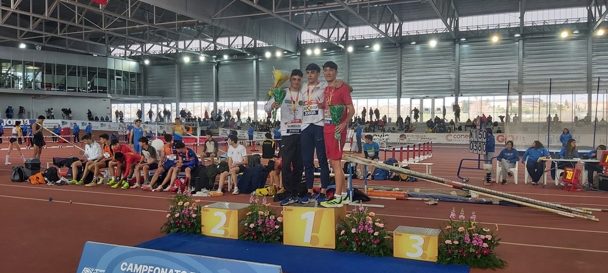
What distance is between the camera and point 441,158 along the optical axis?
2009cm

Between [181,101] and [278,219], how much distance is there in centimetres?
3952

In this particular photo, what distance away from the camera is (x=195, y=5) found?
73.4 ft

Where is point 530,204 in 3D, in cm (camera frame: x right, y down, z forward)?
(349, 104, 668)

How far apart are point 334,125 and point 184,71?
130 ft

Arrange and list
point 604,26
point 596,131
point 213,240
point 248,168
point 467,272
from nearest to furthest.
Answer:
point 467,272 → point 213,240 → point 248,168 → point 596,131 → point 604,26

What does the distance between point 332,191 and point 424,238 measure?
3.02 meters

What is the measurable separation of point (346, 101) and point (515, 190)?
22.9ft

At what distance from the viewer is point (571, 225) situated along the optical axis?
6660 mm

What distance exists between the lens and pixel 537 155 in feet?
37.7

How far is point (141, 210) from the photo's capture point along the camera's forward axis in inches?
310

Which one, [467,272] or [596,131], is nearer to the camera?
[467,272]

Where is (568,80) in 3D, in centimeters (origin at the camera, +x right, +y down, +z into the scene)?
(1782, -374, 2916)

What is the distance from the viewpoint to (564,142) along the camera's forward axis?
43.2 feet

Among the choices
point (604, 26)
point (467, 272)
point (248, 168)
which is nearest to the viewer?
point (467, 272)

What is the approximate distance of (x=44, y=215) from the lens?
7.47 m

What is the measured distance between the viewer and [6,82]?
36438 millimetres

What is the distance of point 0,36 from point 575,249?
35.5 metres

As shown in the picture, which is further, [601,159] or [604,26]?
[604,26]

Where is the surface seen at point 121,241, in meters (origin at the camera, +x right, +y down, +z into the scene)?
(-2.39, 1.38, 5.68)

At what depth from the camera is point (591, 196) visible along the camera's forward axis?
970 cm

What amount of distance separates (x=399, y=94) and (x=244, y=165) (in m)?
26.0

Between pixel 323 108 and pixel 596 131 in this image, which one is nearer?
pixel 323 108
